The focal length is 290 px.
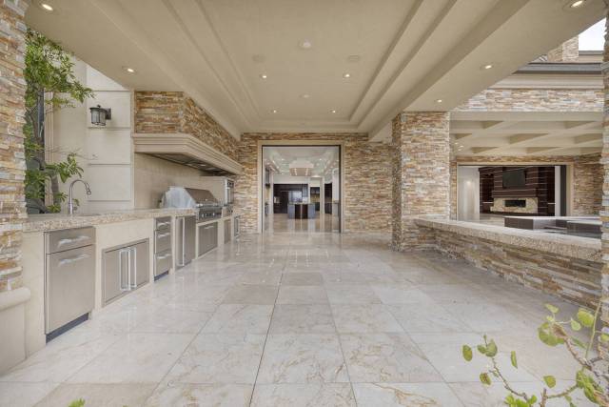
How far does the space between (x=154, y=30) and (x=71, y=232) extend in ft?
8.40

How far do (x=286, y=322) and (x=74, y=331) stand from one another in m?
1.78

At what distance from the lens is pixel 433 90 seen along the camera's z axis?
15.2ft

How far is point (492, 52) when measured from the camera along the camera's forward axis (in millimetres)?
3502

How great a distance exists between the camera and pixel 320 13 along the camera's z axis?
334cm

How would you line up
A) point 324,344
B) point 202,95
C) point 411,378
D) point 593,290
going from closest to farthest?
1. point 411,378
2. point 324,344
3. point 593,290
4. point 202,95

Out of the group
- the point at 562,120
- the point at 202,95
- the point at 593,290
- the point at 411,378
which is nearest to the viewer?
the point at 411,378

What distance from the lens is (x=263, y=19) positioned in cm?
345

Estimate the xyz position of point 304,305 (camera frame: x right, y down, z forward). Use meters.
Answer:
(0.00, 1.03, 2.95)

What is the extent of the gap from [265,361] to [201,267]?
2.88 metres

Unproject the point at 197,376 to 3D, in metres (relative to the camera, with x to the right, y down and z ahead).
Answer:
(-0.67, 1.09, 1.82)

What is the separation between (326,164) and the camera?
1404 cm

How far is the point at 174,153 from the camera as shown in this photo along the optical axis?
479 centimetres

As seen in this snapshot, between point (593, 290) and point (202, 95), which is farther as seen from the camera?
point (202, 95)

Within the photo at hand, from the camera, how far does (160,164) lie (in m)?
5.26

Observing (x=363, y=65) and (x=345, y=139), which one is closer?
(x=363, y=65)

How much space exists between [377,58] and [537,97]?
3.81m

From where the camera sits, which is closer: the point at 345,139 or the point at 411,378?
the point at 411,378

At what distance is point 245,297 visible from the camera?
3174 millimetres

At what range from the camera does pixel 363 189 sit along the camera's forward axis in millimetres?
8844

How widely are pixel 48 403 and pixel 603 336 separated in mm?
2441

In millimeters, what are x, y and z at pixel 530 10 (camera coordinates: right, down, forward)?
(2135, -1825, 2740)

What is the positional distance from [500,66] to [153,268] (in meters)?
5.24
